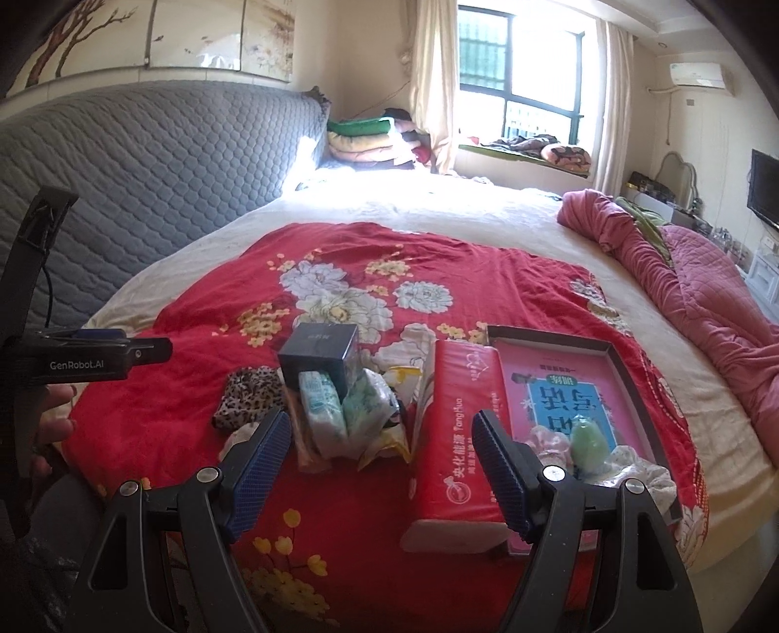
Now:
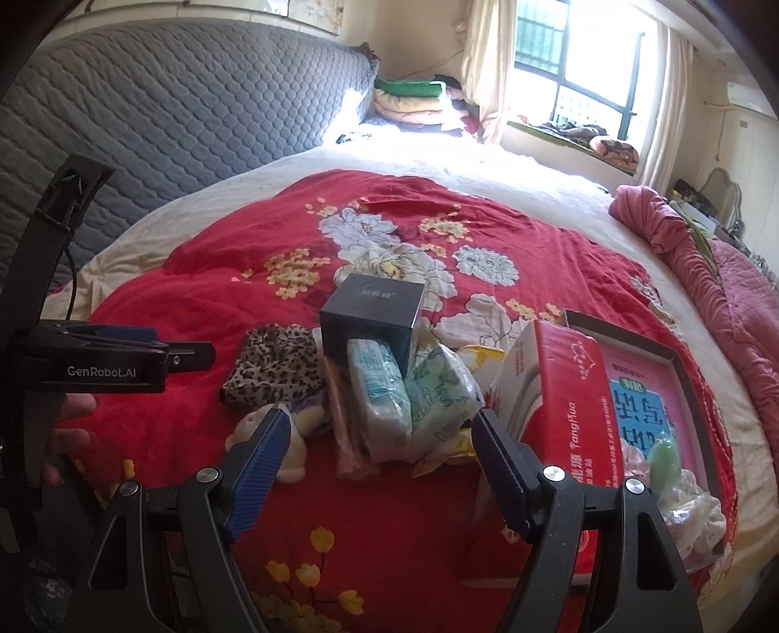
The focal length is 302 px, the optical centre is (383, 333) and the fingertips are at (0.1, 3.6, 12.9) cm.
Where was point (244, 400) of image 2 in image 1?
[230, 424]
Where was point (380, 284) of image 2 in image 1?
[322, 328]
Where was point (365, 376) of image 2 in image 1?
[308, 396]
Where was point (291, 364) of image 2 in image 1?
[262, 395]
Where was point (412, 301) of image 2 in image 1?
[346, 339]
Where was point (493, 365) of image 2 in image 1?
[412, 380]
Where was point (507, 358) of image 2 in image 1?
[421, 373]
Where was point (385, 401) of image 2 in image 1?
[320, 411]
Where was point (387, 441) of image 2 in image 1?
[327, 440]
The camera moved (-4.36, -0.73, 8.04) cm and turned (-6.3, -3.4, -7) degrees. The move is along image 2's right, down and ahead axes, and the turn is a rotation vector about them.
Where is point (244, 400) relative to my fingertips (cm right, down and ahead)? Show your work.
Same point in image 1: (230, 424)
Lens distortion: too large to triangulate
Depth: about 20.9 cm
Right of the camera: about -10.6 cm
Down from the camera: about 5.1 cm
From the fingertips = (right, down, depth) - fingertips = (-10.6, 5.1, 20.9) - (0.1, 3.6, 12.9) = (-10.7, 1.5, 8.0) cm
Between the fingers? no
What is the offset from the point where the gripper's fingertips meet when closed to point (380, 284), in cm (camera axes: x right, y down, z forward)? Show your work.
Same point in image 1: (322, 328)
Lens distortion: small
With the camera's turn undone = (322, 328) rotated by (6.3, 3.4, 7) degrees = (343, 289)
Parallax in x = 343 - 380 = -37 px
Pixels from centre = 343 - 383 = -40 px
Depth = (focal length * move right - pixels from centre * move ahead) / parallax = (302 * (-4.36) - (-40) * 8.04) / (-37) = (-1316.72 - (-321.6)) / (-37) = -995.12 / (-37) = 26.9 cm
Right of the camera = (x - centre x) * depth / focal length = (380 - 383) * 26.9 / 302 = -0.3 cm
Down from the camera = (y - centre y) * depth / focal length = (284 - 333) * 26.9 / 302 = -4.4 cm
From the fingertips = (right, down, depth) - fingertips = (-0.3, -4.4, 26.9) - (0.1, 3.6, 12.9) = (-0.4, -8.0, 14.0) cm
Between the fingers? no
